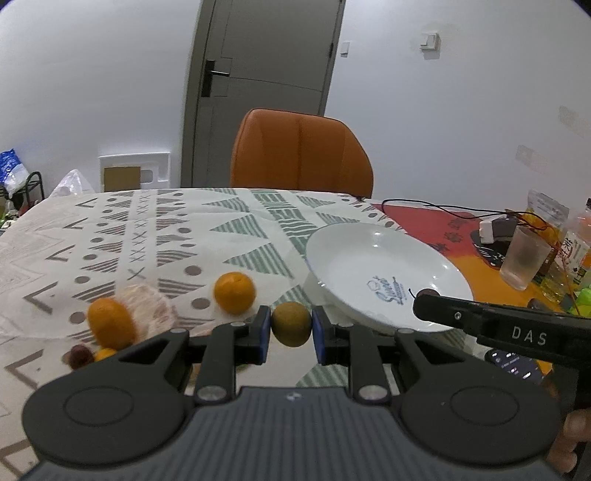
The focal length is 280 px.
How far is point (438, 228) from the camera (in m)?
0.567
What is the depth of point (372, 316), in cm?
21.8
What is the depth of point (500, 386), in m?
0.050
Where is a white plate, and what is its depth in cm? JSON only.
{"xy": [355, 259], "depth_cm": 35.2}
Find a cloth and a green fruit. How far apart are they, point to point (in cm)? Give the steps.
Cloth: at (148, 229), depth ≈ 34.0 cm
Green fruit: at (291, 324), depth ≈ 13.3 cm
Offset across the image ≈ 20.8 cm
Depth offset = 34.0 − 13.3 = 20.7 cm
Straight-line distance = √(offset across the image² + depth offset²) = √(20.8² + 20.7²) = 29.3 cm
